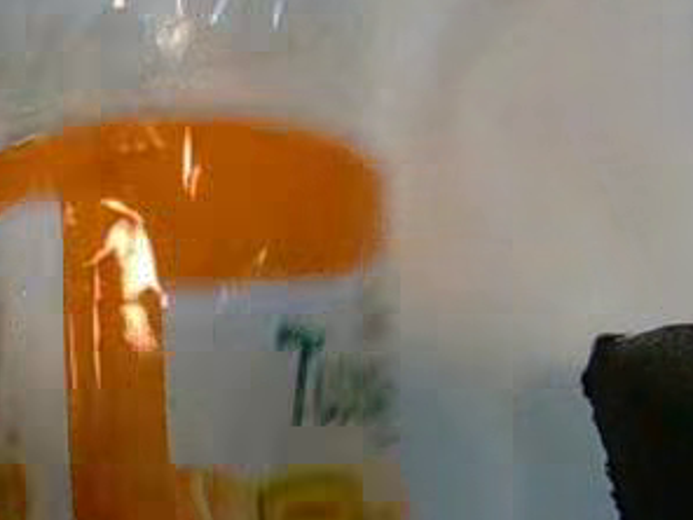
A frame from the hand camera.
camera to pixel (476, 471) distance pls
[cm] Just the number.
14.0

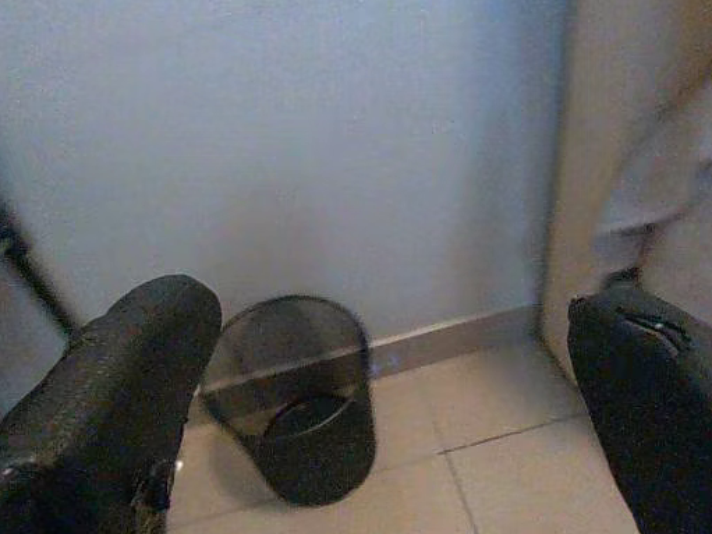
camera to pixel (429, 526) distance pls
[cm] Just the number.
84.5

